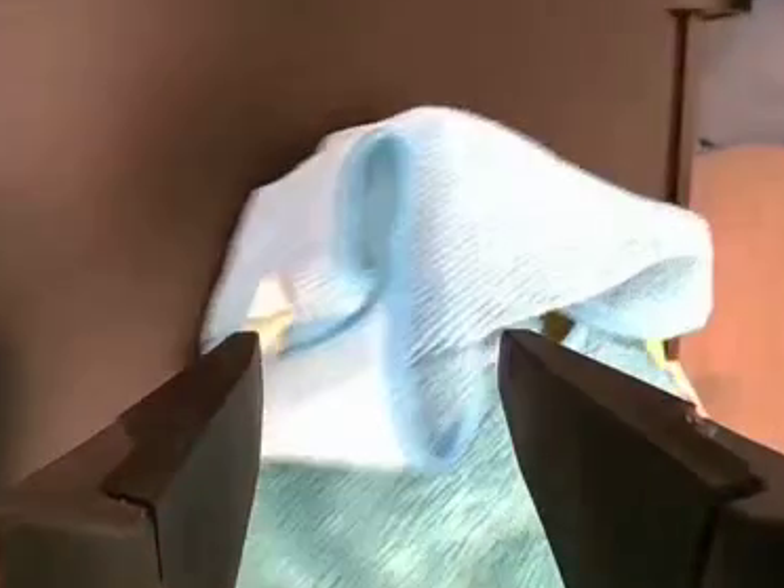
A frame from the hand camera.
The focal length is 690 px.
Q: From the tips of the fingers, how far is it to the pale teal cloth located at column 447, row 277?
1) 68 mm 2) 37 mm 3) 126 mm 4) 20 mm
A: 1
